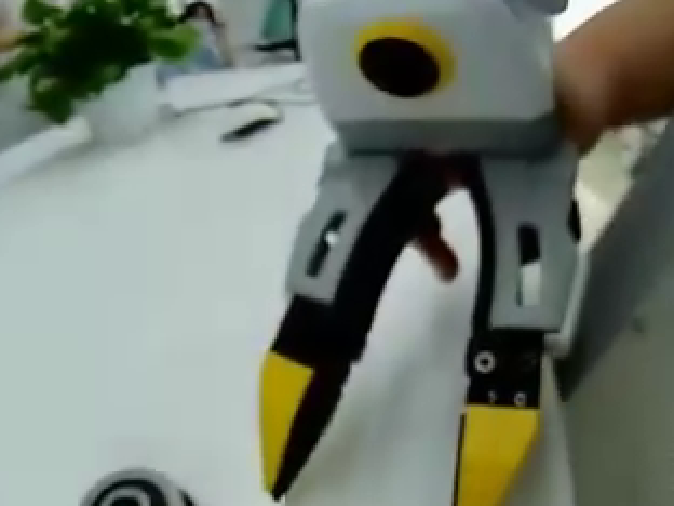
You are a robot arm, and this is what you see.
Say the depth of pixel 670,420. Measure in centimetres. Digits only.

14.9

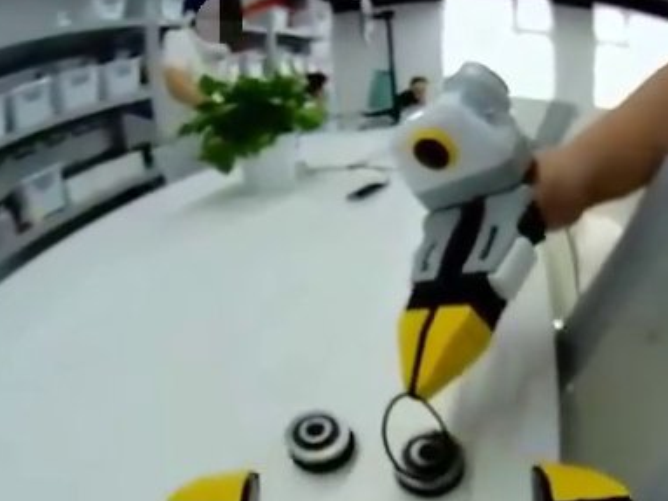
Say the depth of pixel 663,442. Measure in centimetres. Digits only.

12.6

